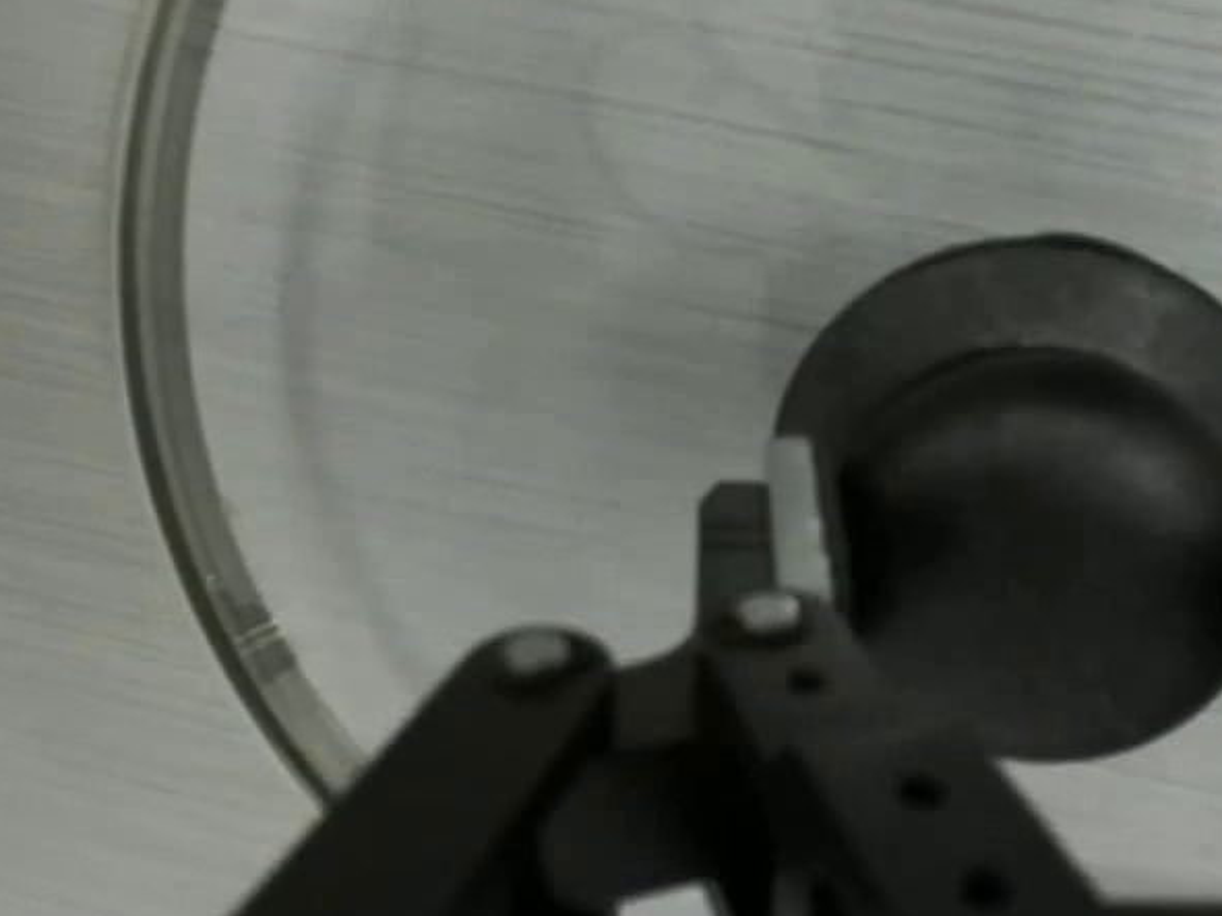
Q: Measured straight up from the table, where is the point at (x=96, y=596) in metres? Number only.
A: 0.000
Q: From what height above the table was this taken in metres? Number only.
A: 0.220
